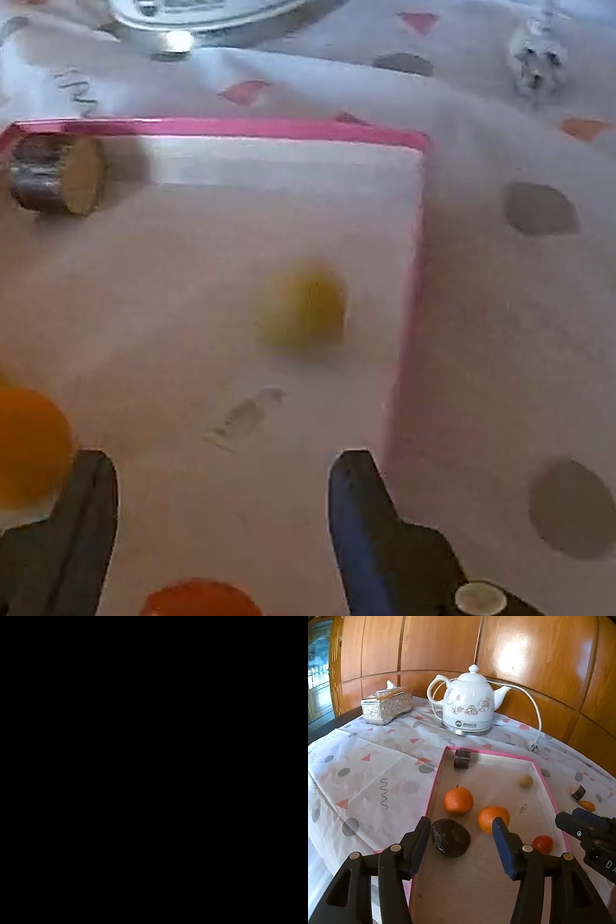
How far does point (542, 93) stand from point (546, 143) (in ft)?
0.223

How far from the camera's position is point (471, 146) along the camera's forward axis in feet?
0.886

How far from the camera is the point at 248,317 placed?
0.753 feet

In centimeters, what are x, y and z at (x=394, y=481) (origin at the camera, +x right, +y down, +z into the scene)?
(2.5, 4.9, 18.7)

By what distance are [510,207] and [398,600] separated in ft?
0.649

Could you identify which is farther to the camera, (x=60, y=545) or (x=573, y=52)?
(x=573, y=52)

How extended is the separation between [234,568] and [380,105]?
0.684ft

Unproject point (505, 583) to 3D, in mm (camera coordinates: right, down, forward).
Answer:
(53, 72, 166)

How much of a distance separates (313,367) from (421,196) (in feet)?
0.225

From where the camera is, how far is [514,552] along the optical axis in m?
0.171

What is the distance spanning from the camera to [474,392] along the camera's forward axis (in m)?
0.205

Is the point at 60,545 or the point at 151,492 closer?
the point at 60,545

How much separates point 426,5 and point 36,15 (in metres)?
0.270

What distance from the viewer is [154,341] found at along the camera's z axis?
0.742ft

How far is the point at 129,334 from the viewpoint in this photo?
0.749ft

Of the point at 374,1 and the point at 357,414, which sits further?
the point at 374,1

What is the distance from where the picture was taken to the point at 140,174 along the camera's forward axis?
0.283 metres

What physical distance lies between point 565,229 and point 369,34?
0.184 metres

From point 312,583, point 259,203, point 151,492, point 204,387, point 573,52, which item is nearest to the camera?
point 312,583

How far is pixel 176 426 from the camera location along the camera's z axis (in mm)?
203

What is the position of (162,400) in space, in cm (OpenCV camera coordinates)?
(-4.5, 2.9, 21.0)

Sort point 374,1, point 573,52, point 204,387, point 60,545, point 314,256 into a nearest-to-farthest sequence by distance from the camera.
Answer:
point 60,545 < point 204,387 < point 314,256 < point 573,52 < point 374,1

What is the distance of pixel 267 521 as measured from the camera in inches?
7.14
